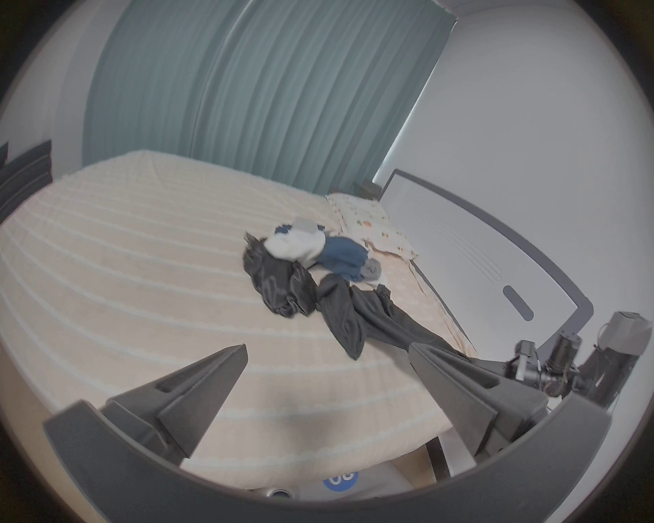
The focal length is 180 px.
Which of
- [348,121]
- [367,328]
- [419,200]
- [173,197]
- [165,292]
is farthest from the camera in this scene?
[348,121]

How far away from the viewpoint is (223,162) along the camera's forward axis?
4.251 ft

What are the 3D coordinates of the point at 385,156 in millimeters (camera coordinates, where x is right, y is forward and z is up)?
(563, 1494, 1004)

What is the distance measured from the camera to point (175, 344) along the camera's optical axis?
22.8 centimetres

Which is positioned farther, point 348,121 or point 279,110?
point 348,121

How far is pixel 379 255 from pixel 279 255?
1.867 ft

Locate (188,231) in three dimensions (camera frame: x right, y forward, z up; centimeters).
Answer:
(-41.8, 44.9, 9.2)

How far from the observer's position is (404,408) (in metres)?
0.292

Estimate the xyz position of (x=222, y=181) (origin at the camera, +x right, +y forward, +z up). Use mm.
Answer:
(-575, 841, 441)

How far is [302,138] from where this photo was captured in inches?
51.45

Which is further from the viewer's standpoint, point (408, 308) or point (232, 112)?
point (232, 112)

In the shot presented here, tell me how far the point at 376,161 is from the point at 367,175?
16.0cm

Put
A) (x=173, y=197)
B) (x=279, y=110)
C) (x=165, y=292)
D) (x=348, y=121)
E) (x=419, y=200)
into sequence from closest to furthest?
(x=165, y=292)
(x=173, y=197)
(x=419, y=200)
(x=279, y=110)
(x=348, y=121)

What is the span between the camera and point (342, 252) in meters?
0.540

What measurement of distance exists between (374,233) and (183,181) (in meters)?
0.992

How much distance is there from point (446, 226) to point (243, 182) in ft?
3.773

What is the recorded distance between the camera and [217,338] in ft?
0.911

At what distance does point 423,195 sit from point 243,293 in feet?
3.545

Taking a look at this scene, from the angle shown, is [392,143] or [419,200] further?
[392,143]

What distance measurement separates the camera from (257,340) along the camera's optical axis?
313 millimetres

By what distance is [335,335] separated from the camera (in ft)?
1.288

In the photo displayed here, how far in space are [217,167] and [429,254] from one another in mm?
1422

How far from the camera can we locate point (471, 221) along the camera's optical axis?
2.114ft
